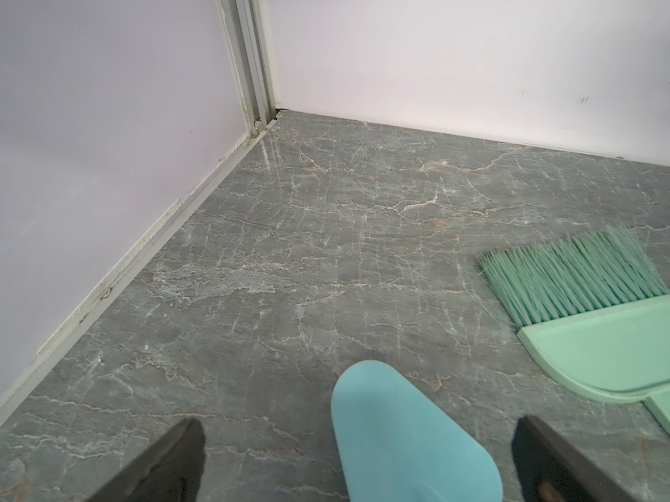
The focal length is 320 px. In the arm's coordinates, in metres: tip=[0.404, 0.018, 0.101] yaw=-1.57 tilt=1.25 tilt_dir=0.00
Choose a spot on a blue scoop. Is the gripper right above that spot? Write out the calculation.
Blue scoop: at (411, 461)
Where the gripper would land: (351, 491)
Error right in the picture: about 0.030 m
Error up in the picture: about 0.011 m
Picture right, in the arm's axes = (cos(yaw), sin(yaw)) = (cos(-1.57), sin(-1.57)) = (0.001, -1.000)
Picture up, in the arm's axes = (-sin(yaw), cos(yaw)) = (1.000, 0.001)
Move = error right * picture right + error up * picture up = 0.030 * (0.001, -1.000) + 0.011 * (1.000, 0.001) = (0.011, -0.030) m
Target = tip + move = (0.404, 0.018) + (0.011, -0.030) = (0.415, -0.012) m
Length of the move = sqrt(0.011^2 + (-0.030)^2) = 0.032 m
Lined up (within 0.02 m)? 0.032 >= 0.02, so no
